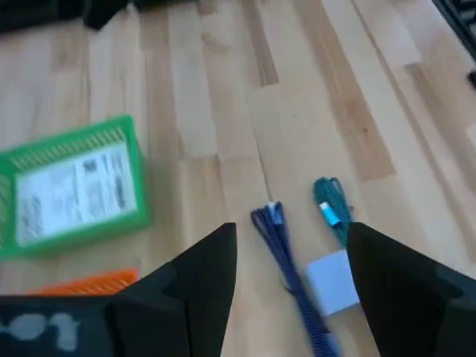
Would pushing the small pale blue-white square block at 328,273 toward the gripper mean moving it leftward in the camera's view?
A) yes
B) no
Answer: A
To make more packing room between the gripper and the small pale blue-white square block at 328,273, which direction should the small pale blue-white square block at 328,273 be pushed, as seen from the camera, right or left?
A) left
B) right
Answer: B
